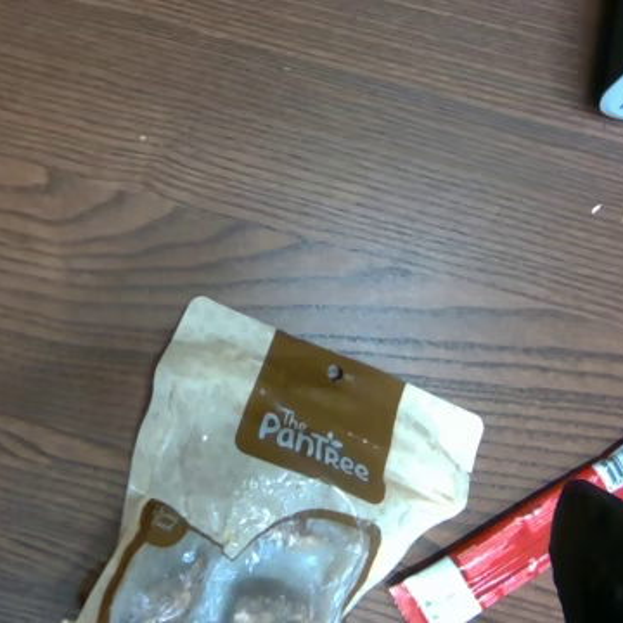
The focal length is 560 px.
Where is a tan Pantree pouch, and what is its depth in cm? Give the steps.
Position in the image: (301, 466)
Edges: (134, 458), (410, 544)
Size in the image = sqrt((410 - 134)^2 + (544 - 458)^2) = 289 px
Real size: about 13.5 cm
Depth = focal length * real size / size in the image = 560 * 13.5 / 289 = 26.2 cm
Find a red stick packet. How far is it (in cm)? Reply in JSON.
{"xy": [497, 559], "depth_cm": 26.6}
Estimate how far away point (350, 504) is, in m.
0.25
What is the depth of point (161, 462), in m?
0.26
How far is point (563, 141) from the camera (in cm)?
29.4
